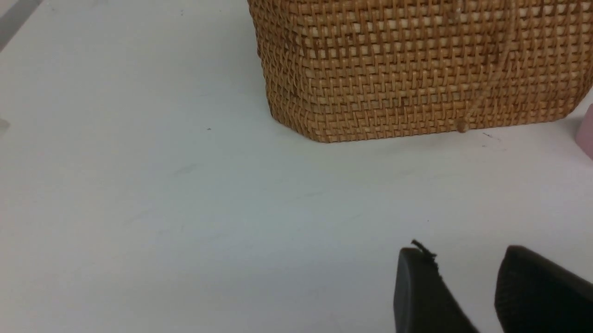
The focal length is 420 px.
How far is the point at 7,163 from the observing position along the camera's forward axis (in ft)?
1.182

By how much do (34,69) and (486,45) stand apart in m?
0.478

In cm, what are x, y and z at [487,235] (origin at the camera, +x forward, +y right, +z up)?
(25.9, 11.6, -3.9)

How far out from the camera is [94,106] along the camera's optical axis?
41.3 centimetres

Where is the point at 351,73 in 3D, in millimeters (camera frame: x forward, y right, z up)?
(289, 36, 68)

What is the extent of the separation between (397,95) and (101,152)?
248mm

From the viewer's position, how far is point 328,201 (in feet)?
0.960

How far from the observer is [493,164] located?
301 mm

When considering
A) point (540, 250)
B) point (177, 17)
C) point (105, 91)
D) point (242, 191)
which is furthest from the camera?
point (177, 17)

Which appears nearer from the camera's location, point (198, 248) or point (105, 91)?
point (198, 248)

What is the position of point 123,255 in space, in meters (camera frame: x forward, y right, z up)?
(0.276, -0.116, -0.055)

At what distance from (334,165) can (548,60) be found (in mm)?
162

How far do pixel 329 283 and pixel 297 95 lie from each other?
0.465 ft

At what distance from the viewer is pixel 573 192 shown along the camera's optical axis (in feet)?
0.904

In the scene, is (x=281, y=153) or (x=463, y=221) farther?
(x=281, y=153)

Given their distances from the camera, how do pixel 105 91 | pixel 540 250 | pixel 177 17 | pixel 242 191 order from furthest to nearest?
pixel 177 17
pixel 105 91
pixel 242 191
pixel 540 250

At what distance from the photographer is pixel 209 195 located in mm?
308

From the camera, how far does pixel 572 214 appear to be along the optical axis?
0.863 feet

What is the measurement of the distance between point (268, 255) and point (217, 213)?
0.176 ft

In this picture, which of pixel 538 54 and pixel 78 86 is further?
pixel 78 86

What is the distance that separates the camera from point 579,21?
0.874 ft

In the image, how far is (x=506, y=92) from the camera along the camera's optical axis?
303 mm

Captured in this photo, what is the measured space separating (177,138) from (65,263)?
0.133 metres
